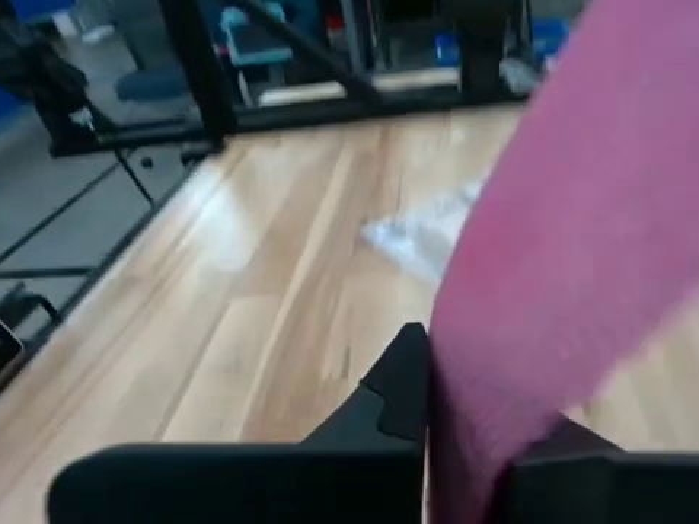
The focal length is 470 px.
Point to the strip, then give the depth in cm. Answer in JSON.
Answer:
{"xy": [618, 219], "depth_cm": 6.6}

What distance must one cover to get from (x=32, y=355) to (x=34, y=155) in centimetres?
377.3

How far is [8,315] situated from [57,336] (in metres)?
0.038

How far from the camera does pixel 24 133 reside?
11.574 ft

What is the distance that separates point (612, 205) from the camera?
0.067 m

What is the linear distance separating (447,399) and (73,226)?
2773 mm

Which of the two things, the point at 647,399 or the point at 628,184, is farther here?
the point at 647,399

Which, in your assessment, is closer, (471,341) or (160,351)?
(471,341)

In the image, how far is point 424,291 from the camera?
335mm

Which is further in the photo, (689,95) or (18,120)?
(18,120)

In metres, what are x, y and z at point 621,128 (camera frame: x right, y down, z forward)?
(0.040, -0.019, 0.066)

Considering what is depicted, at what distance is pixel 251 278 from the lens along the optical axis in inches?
15.41

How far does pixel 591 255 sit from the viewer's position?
0.228ft

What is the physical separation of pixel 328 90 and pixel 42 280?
1.945 m

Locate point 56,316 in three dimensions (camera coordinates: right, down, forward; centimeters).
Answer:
(-23.8, 4.5, 40.2)

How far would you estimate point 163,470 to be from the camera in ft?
0.118

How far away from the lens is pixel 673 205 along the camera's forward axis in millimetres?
61

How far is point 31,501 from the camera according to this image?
0.266 m
